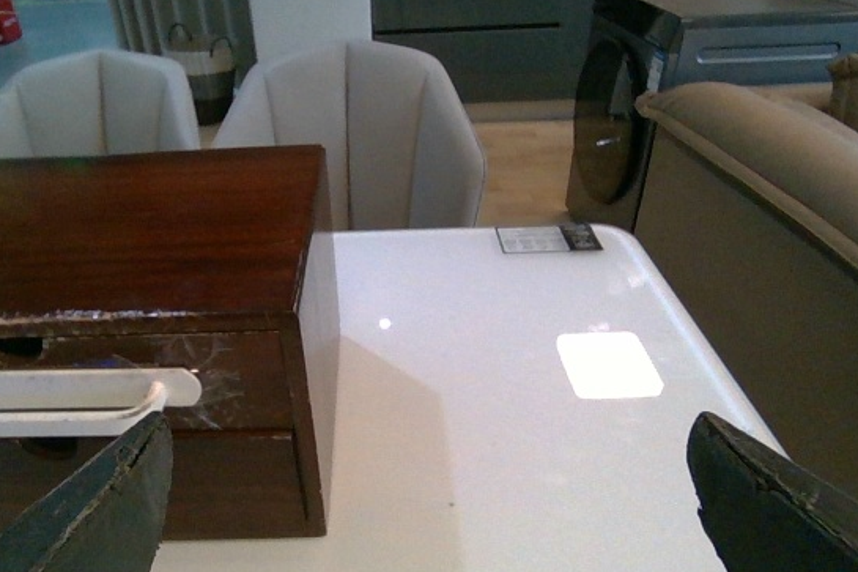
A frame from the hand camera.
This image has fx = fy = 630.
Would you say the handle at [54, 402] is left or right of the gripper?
left
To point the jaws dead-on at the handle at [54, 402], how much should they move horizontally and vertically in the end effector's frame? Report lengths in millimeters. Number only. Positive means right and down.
[-206, 181]
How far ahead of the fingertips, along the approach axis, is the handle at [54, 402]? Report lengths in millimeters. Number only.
222
